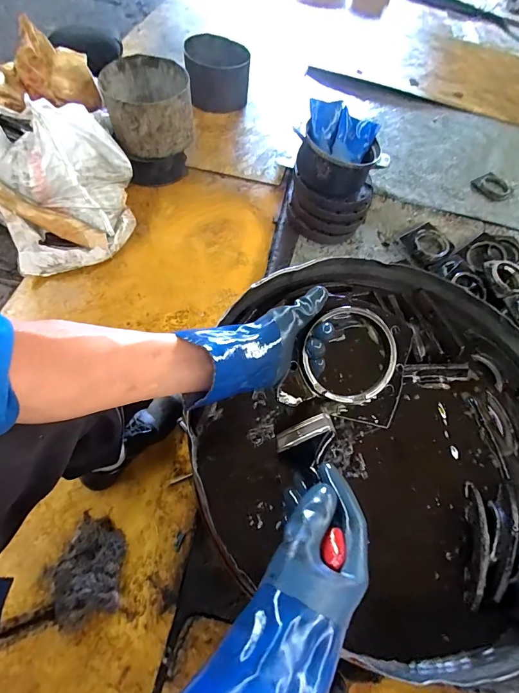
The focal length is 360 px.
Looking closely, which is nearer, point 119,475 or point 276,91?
point 119,475

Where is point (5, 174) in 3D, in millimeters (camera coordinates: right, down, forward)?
(-688, -465, 980)

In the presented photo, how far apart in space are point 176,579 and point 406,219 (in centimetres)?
128.0

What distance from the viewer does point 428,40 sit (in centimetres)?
207.3

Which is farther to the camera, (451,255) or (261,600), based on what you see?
(451,255)

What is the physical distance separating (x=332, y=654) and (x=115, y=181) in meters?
1.28

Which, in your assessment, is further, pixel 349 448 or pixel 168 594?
pixel 168 594

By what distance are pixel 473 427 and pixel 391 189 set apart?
108.9cm

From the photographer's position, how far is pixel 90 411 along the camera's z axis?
0.36 meters

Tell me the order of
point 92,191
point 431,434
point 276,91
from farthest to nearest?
1. point 276,91
2. point 92,191
3. point 431,434

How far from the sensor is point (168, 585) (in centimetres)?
72.9

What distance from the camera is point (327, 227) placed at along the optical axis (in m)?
1.18

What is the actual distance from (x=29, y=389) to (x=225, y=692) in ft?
0.90

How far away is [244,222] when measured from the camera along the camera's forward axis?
4.172ft

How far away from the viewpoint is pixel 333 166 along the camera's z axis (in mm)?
991

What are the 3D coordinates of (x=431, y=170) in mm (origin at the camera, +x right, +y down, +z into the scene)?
(703, -719, 1480)

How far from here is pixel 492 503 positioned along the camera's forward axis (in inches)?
20.50

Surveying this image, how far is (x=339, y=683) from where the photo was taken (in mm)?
648

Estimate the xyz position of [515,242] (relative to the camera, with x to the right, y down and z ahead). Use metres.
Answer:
(0.861, -0.349, 1.216)

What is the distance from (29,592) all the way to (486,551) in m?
0.80

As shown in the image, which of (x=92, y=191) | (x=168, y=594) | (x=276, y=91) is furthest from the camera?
(x=276, y=91)

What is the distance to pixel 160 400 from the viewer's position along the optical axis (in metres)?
0.87

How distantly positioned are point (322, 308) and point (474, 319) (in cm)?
36.7
